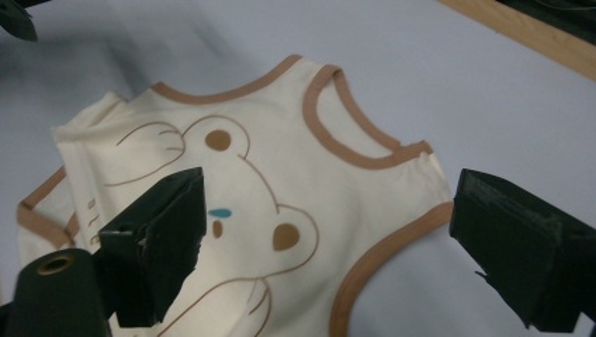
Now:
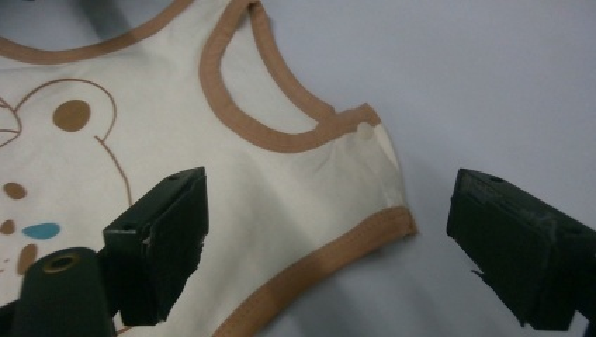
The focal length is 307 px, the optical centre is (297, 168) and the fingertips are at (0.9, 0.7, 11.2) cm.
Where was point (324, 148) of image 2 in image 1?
[399, 167]
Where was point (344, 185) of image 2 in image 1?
[415, 190]
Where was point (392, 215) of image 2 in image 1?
[446, 207]
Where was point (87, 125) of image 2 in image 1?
[231, 147]
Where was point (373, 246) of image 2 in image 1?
[432, 227]
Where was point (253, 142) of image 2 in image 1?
[349, 162]
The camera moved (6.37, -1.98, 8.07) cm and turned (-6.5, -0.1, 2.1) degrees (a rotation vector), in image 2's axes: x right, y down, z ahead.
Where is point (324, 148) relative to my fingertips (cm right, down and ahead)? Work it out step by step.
Same point in image 1: (399, 167)
Lens distortion: small
Without the rotation = (399, 167) rotated by (6.5, 0.1, -2.1) degrees = (400, 128)
Disparity in x = 400 - 324 = 76 px
Pixels from centre = 400 - 297 = 103 px
Depth = (focal length × move right - pixels from centre × move ahead) / disparity = (307 × 6.37 - 103 × 8.07) / 76 = (1955.59 - 831.21) / 76 = 1124.38 / 76 = 14.8 cm
Right of the camera = (x - centre x) × depth / focal length = (324 - 297) × 14.8 / 307 = 1.3 cm
Down from the camera = (y - centre y) × depth / focal length = (148 - 168) × 14.8 / 307 = -1.0 cm
From the fingertips = (right, down, depth) - fingertips = (1.3, -1.0, 14.8) - (0.9, 0.7, 11.2) = (0.4, -1.7, 3.6) cm
Would the fingertips close on that exact spot? no
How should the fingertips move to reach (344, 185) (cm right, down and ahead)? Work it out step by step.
Same point in image 1: (415, 190)
Lens distortion: small
Without the rotation = (415, 190) rotated by (6.5, 0.1, -2.1) degrees = (416, 151)
Disparity in x = 416 - 344 = 72 px
Pixels from centre = 416 - 297 = 119 px
Depth = (focal length × move right - pixels from centre × move ahead) / disparity = (307 × 6.37 - 119 × 8.07) / 72 = (1955.59 - 960.33) / 72 = 995.26 / 72 = 13.8 cm
Right of the camera = (x - centre x) × depth / focal length = (344 - 297) × 13.8 / 307 = 2.1 cm
Down from the camera = (y - centre y) × depth / focal length = (185 - 168) × 13.8 / 307 = 0.8 cm
From the fingertips = (right, down, depth) - fingertips = (2.1, 0.8, 13.8) - (0.9, 0.7, 11.2) = (1.2, 0.1, 2.6) cm
Would the fingertips close on that exact spot? no
